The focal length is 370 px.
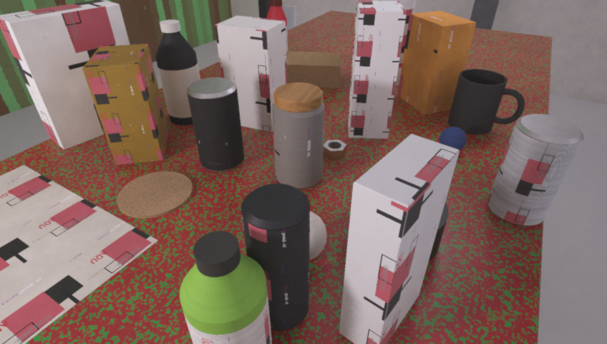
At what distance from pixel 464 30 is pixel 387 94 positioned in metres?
0.187

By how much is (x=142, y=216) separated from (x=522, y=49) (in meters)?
1.051

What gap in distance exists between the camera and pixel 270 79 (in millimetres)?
594

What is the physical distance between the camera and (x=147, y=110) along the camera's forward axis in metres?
0.525

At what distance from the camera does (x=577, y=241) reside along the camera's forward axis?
5.178ft

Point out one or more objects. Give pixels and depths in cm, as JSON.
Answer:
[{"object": "box", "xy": [253, 64], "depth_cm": 58.7}, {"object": "coaster", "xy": [154, 194], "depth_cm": 50.1}, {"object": "bottle", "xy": [225, 294], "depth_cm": 25.0}]

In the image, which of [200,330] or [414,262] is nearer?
[200,330]

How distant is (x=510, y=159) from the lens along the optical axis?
43.0 centimetres

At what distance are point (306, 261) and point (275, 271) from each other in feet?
0.098

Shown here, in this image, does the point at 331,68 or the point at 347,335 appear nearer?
the point at 347,335

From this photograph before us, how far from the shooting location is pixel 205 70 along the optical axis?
0.892 m

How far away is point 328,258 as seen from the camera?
1.361ft

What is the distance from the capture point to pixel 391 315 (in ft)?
1.001

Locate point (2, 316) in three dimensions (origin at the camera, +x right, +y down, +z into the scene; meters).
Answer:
(-0.286, 0.137, 0.356)

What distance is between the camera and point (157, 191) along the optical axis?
506 millimetres

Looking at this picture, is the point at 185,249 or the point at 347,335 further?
the point at 185,249

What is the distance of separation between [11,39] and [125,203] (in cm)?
28.3

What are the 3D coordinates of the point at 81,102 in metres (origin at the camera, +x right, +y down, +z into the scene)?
(-0.351, -0.109, 0.594)
